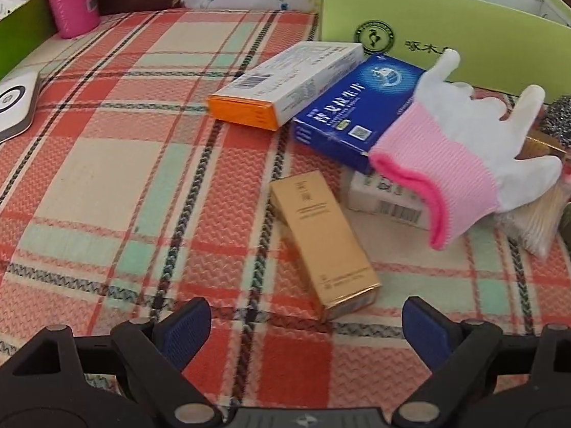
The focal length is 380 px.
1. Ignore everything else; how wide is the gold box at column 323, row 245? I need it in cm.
The estimated width of the gold box at column 323, row 245 is 3.1 cm.
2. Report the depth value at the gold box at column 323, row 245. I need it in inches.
The camera is separated from the gold box at column 323, row 245 by 7.3 in.
